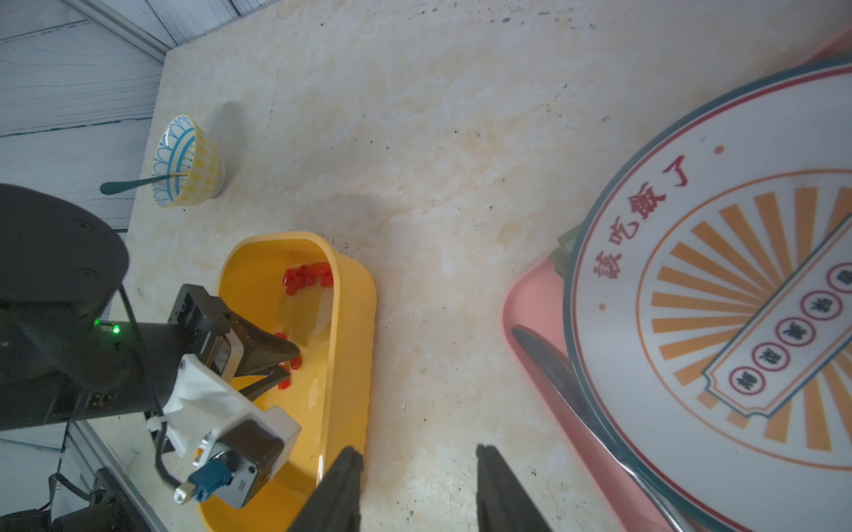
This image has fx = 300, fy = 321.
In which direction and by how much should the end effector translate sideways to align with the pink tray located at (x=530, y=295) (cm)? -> 7.6 centimeters right, approximately.
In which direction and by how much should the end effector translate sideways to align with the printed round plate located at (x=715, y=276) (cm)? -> 15.2 centimeters right, approximately.
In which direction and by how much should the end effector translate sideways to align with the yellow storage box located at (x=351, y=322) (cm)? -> 5.4 centimeters left, approximately.
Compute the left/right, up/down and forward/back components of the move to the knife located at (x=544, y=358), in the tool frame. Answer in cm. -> It's 8.2 centimeters right, 4.4 centimeters down and 9.5 centimeters forward.
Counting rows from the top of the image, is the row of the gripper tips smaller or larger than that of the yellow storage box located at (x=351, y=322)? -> The row number is larger for the gripper tips.
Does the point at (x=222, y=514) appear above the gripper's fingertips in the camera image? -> No.
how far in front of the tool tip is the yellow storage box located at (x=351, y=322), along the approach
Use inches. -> 5.0 inches or so.
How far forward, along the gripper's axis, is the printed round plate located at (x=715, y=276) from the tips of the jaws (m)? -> 0.078 meters in the pointing direction.
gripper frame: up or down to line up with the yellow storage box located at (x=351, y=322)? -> The gripper should go down.
